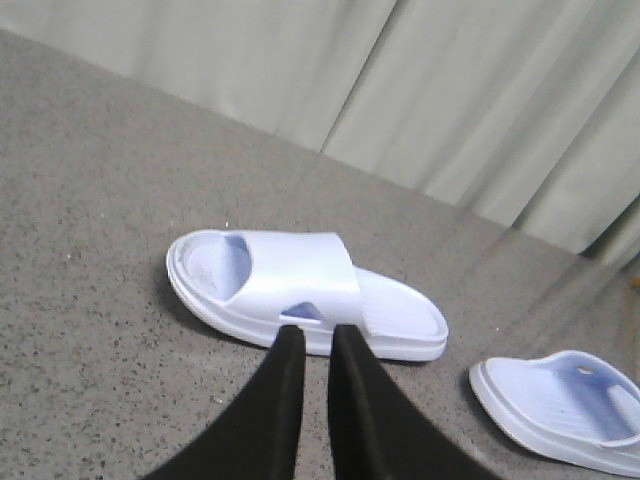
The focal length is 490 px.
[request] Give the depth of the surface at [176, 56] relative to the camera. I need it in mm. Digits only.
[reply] 596
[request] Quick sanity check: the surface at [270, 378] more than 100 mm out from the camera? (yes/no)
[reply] no
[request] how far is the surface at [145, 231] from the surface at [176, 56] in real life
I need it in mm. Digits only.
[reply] 309
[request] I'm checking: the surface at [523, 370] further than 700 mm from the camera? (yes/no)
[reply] no
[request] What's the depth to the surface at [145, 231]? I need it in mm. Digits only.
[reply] 369
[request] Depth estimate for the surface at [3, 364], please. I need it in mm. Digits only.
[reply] 237
